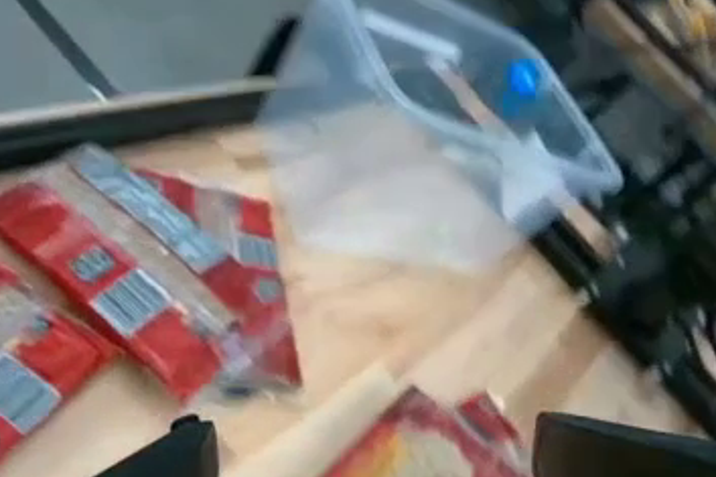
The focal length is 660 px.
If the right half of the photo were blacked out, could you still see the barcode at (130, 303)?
yes

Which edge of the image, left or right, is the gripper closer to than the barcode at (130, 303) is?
right

